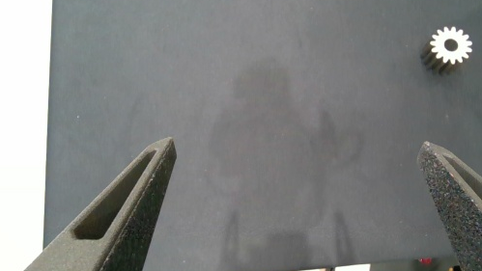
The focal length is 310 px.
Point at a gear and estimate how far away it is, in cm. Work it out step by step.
Pixel: (448, 48)
Edges: (432, 35), (460, 63)
Span in pixels = √((460 - 432)² + (63 - 35)²) = 40 px
Actual span ≈ 4.1 cm
Depth = focal length × actual span / span in pixels = 310 × 4.1 / 40 = 31.8 cm
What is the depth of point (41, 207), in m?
0.336
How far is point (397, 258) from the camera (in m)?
0.314
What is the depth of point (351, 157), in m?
0.333
